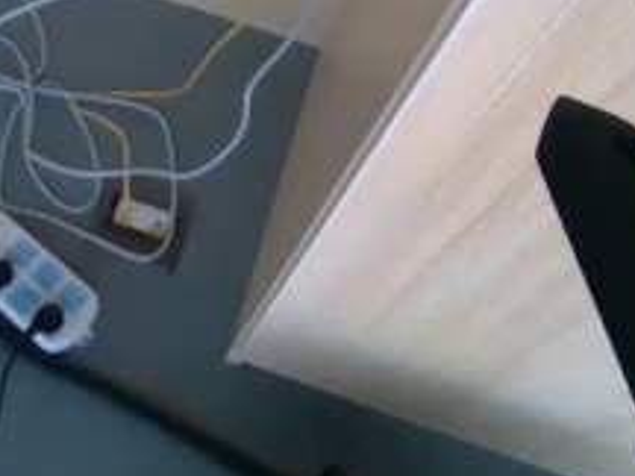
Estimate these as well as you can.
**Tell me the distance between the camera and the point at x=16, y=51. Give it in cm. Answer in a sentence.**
Looking through the camera, the point at x=16, y=51 is about 111.4 centimeters away.

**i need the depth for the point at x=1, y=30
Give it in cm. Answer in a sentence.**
From where the picture was taken, the point at x=1, y=30 is about 111.8 centimeters away.

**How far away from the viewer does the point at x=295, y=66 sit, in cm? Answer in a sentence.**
The depth of the point at x=295, y=66 is 122.0 centimeters.

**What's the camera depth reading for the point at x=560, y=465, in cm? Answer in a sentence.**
The z-distance from the camera to the point at x=560, y=465 is 108.3 centimeters.

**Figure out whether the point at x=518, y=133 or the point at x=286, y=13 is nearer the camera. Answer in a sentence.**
Of the point at x=518, y=133 and the point at x=286, y=13, the one nearer the lens is the point at x=518, y=133.

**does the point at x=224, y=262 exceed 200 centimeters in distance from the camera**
No.

